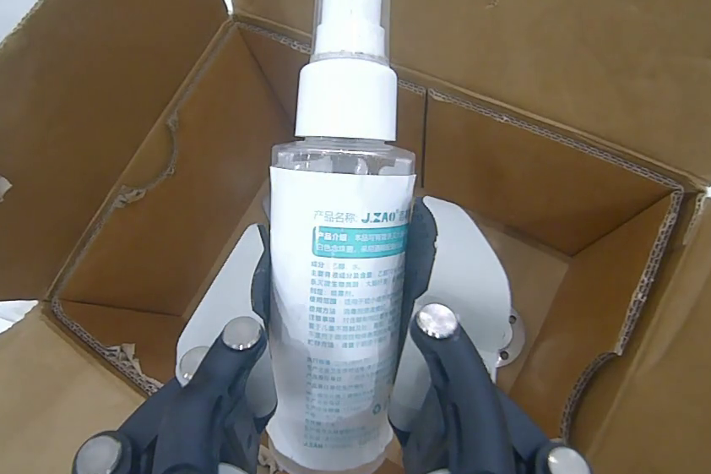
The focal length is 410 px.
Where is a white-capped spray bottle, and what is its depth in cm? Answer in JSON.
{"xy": [341, 186], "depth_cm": 10.3}
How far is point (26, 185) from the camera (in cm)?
19.6
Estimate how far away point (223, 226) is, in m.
0.39
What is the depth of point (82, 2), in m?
0.17
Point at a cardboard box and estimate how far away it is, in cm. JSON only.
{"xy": [611, 13], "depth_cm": 15.3}
